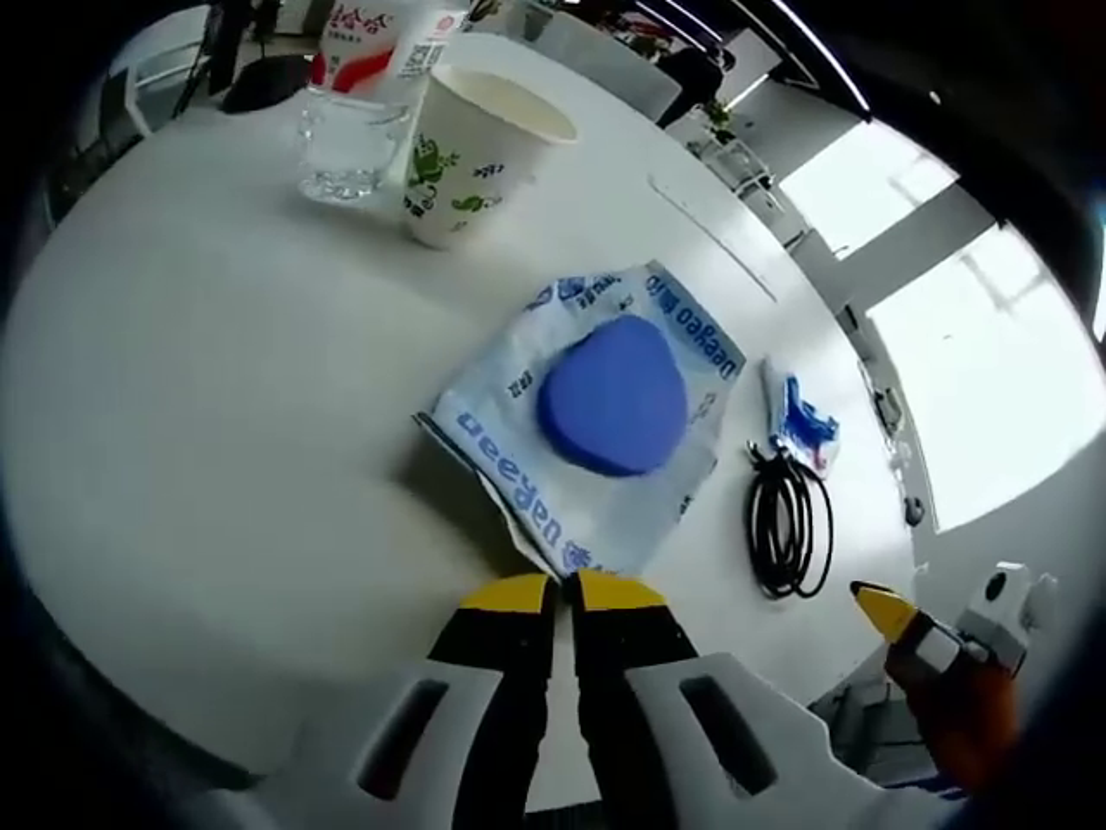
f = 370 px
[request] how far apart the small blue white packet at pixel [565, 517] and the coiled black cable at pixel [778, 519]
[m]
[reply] 0.206 meters
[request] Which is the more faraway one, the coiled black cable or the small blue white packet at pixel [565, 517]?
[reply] The coiled black cable
